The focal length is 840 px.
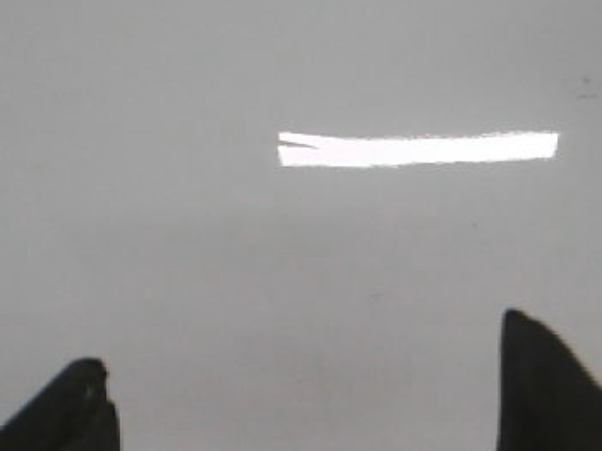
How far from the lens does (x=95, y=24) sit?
1.296 feet

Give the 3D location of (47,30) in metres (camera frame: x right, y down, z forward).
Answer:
(-0.120, -0.093, 0.396)

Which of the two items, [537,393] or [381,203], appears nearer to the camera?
[537,393]

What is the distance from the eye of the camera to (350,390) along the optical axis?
389 millimetres

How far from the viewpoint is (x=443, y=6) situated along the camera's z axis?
1.260 ft

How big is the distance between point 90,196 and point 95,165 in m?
0.015

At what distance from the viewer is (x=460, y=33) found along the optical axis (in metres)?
0.384

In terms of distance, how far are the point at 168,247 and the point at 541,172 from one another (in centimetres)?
17.4

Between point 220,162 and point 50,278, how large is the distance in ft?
0.322

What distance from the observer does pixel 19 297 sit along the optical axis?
40.4cm

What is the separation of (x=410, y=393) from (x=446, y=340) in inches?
1.14

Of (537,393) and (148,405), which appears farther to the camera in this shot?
(148,405)

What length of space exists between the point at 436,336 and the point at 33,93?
0.219m

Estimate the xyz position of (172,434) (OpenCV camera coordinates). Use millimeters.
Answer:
(-60, 97, 399)

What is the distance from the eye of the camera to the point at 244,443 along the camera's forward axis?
0.395m

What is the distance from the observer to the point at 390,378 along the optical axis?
1.271 feet

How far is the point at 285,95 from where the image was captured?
0.389m

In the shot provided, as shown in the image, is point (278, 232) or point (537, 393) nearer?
point (537, 393)

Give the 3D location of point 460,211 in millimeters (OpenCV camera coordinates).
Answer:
(73, -6, 384)

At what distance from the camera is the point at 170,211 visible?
394 mm

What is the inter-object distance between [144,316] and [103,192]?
2.40 inches
